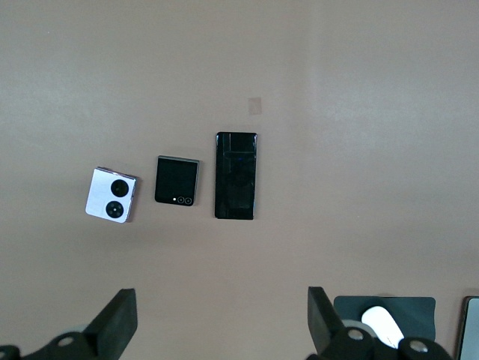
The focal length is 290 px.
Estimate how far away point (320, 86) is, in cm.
51.0
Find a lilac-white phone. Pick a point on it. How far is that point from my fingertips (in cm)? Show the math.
Where the fingertips would meet: at (223, 293), depth ≈ 16.4 cm
Lilac-white phone: at (112, 195), depth ≈ 51.7 cm
Ahead = object depth - fingertip depth = 51.7 - 16.4 = 35.3 cm
Right of the fingertips ≈ -22.1 cm
Down from the fingertips ≈ -4.1 cm
Distance = sqrt(ahead^2 + right^2 + down^2) = sqrt(35.3^2 + (-22.1)^2 + (-4.1)^2) = 41.8 cm
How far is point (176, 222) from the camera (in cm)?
54.1
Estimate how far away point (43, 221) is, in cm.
53.2
